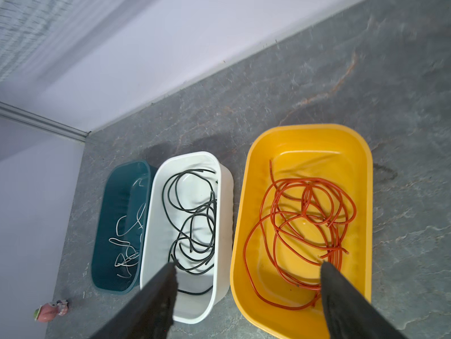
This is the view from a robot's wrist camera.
Prompt: Determine whether the yellow bin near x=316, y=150 is within 61 cm of the end-effector fingertips.
Response: Yes

Prompt: What's the distance from the claw tips to the white plastic tub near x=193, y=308 (cm)?
Response: 28.0 cm

